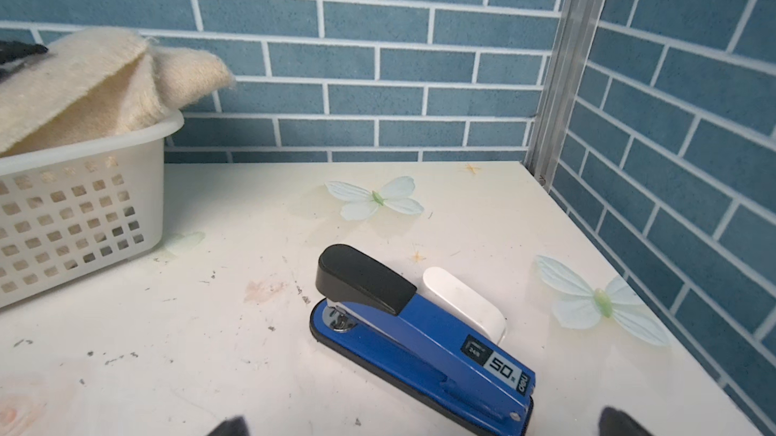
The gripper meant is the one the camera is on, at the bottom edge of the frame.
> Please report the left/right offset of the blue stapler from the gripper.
right 0.5 cm
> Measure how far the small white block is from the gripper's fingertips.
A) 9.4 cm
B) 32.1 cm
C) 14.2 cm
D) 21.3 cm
C
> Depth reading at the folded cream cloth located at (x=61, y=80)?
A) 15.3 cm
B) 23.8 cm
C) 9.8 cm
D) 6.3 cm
B
